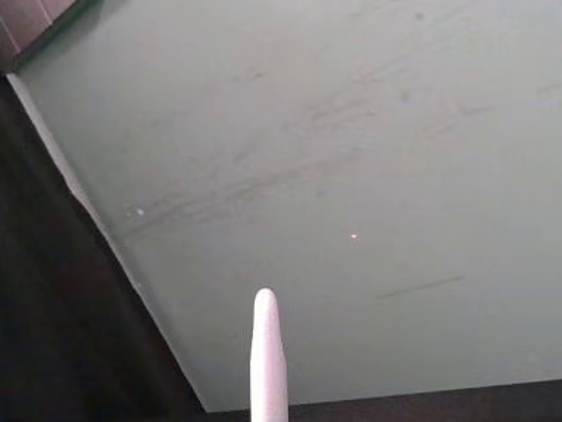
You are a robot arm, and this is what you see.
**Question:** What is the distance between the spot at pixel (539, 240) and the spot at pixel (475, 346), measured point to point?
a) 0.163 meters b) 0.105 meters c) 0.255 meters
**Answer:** a)

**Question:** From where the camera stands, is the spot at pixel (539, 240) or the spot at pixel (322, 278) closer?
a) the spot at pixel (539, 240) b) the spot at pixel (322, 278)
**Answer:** a)

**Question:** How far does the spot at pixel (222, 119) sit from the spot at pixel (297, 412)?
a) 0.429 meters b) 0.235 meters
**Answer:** a)

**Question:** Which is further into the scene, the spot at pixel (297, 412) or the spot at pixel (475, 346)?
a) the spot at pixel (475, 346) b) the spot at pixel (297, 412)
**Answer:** a)

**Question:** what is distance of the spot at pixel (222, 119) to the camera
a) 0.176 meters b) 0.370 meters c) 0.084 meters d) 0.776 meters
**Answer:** d)

